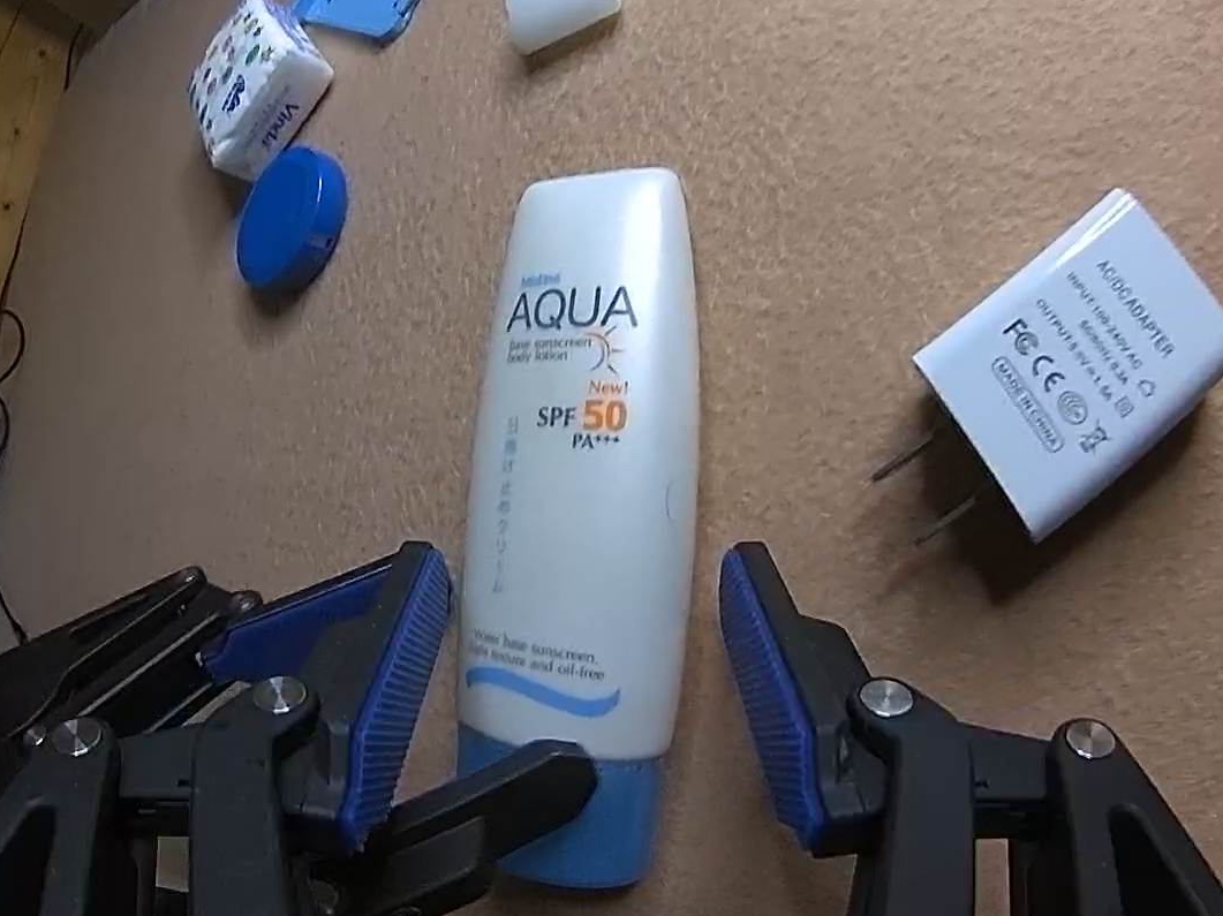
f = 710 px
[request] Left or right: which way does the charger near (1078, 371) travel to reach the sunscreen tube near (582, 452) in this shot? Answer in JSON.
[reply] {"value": "left"}
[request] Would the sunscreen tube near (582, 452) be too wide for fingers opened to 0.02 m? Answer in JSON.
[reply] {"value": true}
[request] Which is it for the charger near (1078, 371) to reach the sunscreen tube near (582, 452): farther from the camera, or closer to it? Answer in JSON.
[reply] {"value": "farther"}
